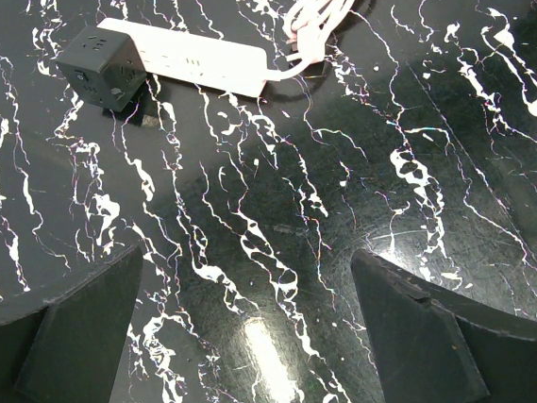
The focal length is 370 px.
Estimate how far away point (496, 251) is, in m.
0.319
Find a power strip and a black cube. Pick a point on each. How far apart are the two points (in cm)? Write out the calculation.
Power strip: at (216, 63), depth ≈ 37.3 cm
Black cube: at (101, 65), depth ≈ 36.3 cm
Difference in the image plane ≈ 11.4 cm
Depth difference = 37.3 − 36.3 = 1.0 cm
Straight-line distance = √(difference in the image plane² + depth difference²) = √(11.4² + 1.0²) = 11.4 cm
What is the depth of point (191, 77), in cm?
40.4
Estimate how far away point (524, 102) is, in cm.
33.8
